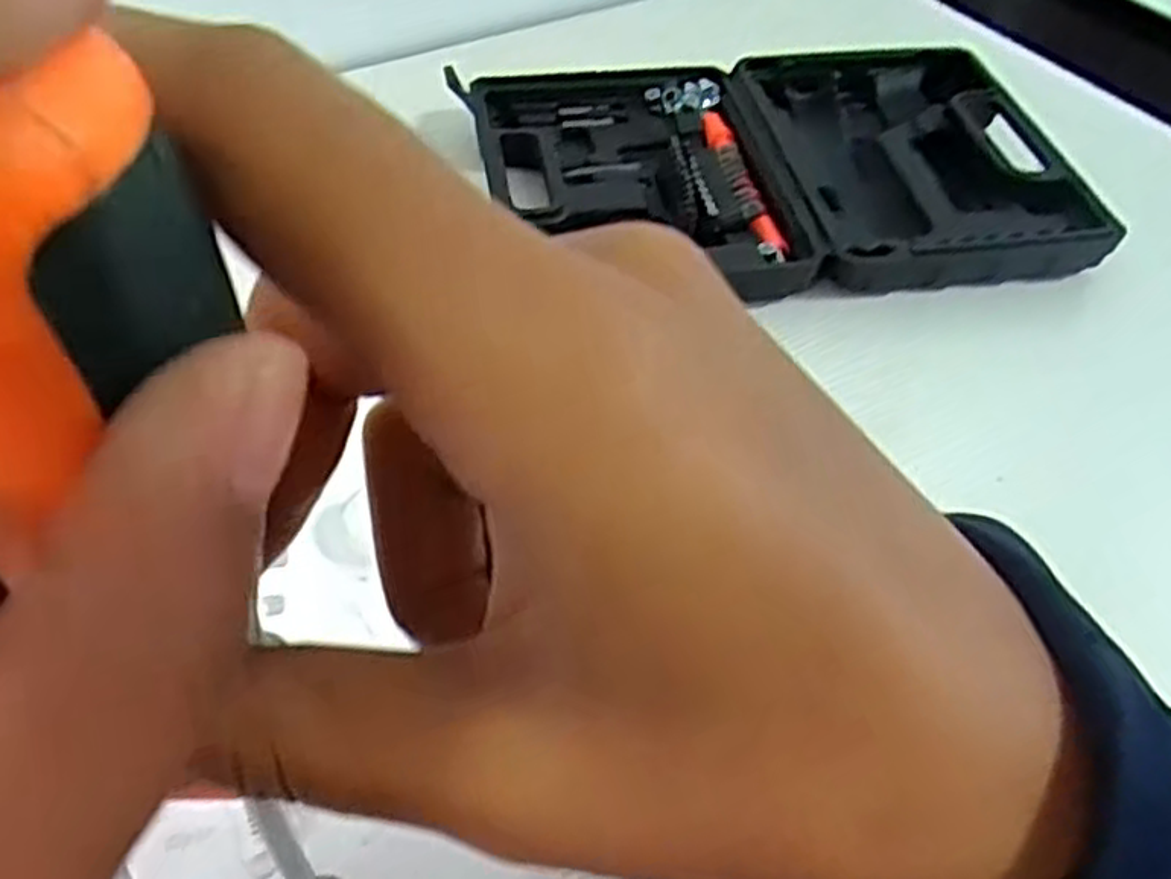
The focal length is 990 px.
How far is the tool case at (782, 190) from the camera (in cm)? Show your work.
Edge pixels: (489, 190), (1071, 164)
Actual span ≈ 34.8 cm
Span in the image = √((1071 - 489)² + (190 - 164)²) = 583 px
Depth = focal length × actual span / span in the image = 990 × 34.8 / 583 = 59.1 cm
